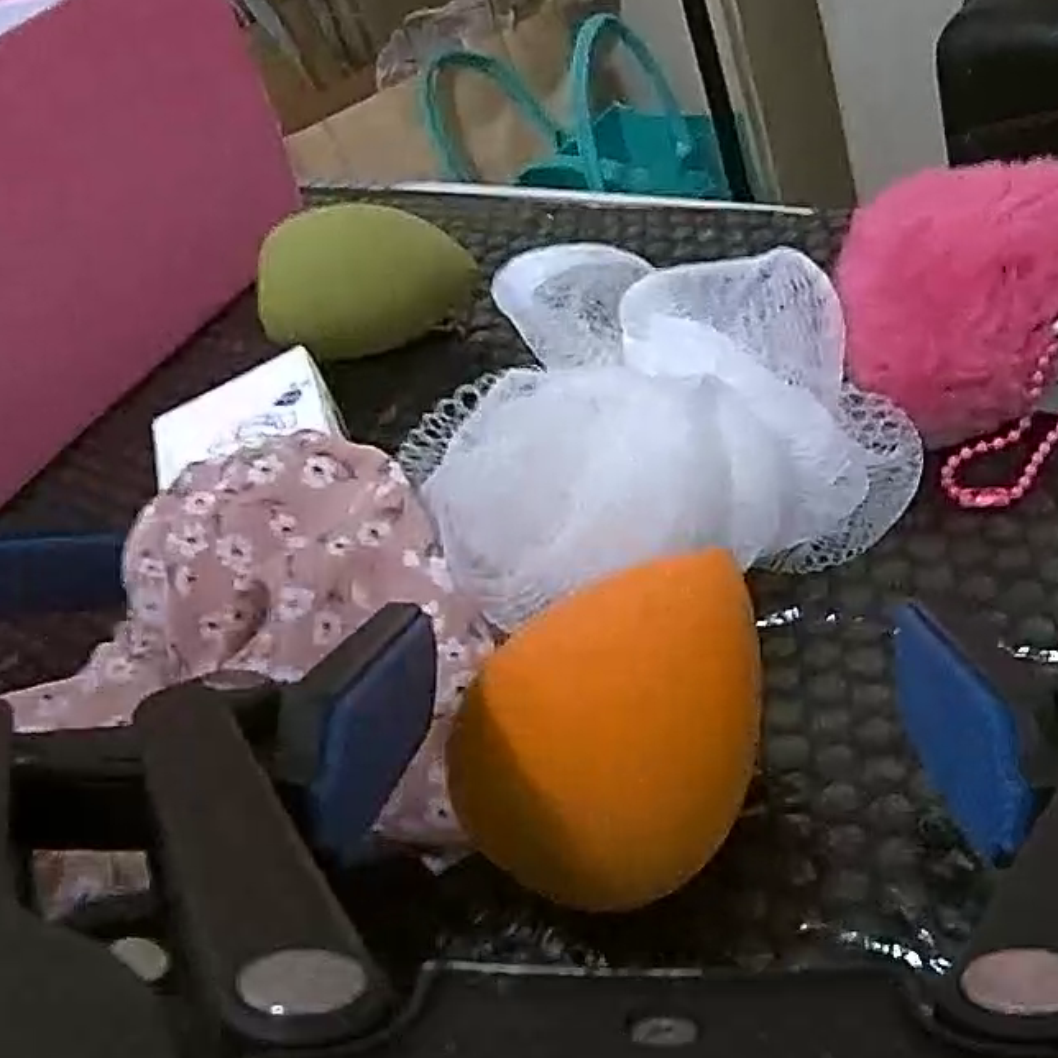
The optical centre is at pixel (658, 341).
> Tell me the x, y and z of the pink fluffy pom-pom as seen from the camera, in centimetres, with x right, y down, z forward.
(5.7, -1.1, 21.2)
